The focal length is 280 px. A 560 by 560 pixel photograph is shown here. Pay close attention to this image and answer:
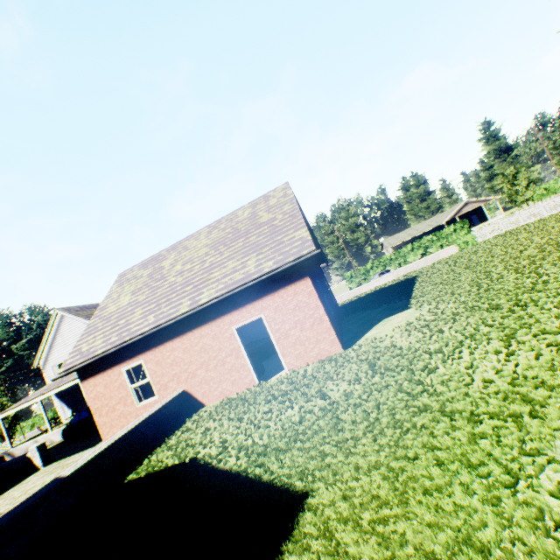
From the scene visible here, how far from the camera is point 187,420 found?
29.8 ft

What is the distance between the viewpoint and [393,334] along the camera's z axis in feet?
27.4

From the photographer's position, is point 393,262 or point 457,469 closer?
point 457,469

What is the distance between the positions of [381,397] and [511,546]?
296 centimetres

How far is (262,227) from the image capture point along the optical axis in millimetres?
12125

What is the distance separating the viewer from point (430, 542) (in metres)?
2.22

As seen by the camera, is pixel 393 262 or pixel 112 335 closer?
pixel 112 335

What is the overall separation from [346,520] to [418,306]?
8.75 m

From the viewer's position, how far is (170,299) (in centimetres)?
1129

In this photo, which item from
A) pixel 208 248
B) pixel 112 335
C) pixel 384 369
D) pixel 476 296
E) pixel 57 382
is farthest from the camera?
pixel 57 382

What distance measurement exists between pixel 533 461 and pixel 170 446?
24.8 ft

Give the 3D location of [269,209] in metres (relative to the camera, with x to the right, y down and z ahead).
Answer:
(-0.47, -3.30, 13.10)

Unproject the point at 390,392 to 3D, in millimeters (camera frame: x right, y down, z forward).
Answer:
(1930, 1961, 4883)

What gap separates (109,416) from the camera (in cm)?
1112

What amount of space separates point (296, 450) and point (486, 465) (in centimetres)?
253

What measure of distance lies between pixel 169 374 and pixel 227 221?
7.87 m

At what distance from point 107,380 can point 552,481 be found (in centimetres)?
1287

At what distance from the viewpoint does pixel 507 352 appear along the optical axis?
4.42m

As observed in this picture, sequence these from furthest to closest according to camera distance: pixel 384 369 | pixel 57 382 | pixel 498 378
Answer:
1. pixel 57 382
2. pixel 384 369
3. pixel 498 378

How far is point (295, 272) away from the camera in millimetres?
9453

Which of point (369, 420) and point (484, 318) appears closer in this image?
point (369, 420)

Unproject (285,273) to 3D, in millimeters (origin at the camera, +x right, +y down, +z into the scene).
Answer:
(193, -223, 9523)

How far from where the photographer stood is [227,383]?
33.0 feet
